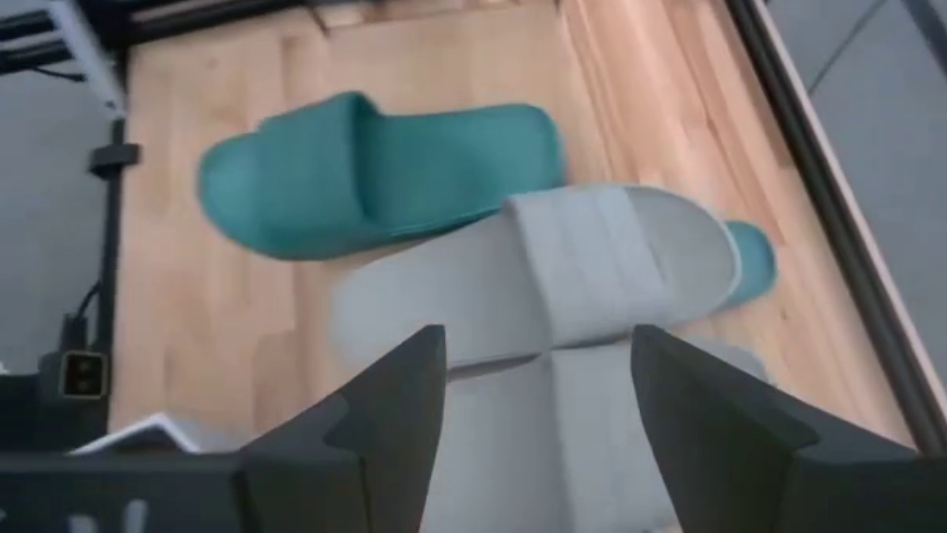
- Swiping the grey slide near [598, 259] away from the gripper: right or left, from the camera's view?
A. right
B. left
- A
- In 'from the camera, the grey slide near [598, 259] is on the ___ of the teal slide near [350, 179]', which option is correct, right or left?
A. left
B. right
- B
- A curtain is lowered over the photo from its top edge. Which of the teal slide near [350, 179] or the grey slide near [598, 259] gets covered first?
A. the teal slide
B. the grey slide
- A
